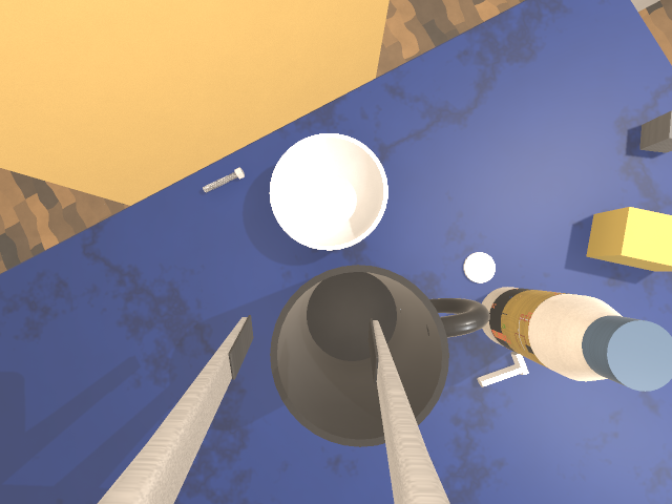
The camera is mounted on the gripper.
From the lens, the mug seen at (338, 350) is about 0.219m away.
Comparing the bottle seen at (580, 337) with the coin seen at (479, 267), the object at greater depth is the coin.
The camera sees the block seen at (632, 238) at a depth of 0.195m.
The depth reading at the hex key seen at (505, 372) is 0.213m.
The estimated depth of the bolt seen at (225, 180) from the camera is 0.226m.
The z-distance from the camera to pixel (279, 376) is 0.121m.
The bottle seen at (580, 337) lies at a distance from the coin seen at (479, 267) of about 0.089m.
